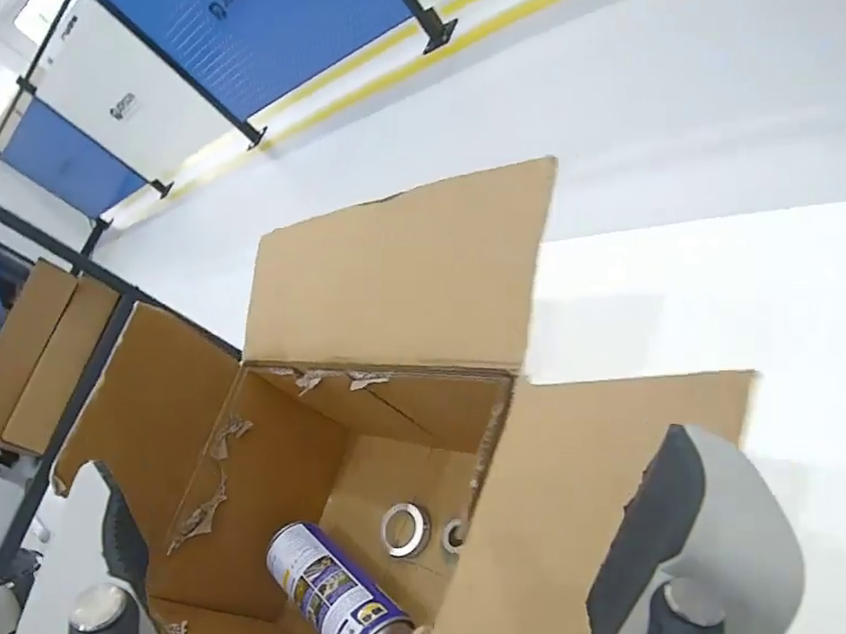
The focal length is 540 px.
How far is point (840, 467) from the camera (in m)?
0.316
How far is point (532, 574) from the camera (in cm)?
23.6
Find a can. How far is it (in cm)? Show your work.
Position in the image: (358, 624)
Edge pixels: (309, 622), (361, 570)
Span in the image = √((361 − 309)² + (622 − 570)²) = 74 px
Real span ≈ 5.8 cm
Depth = focal length × real span / span in the image = 540 × 5.8 / 74 = 42.3 cm
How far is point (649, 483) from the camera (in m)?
0.093
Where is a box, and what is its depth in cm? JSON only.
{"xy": [379, 387], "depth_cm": 40.0}
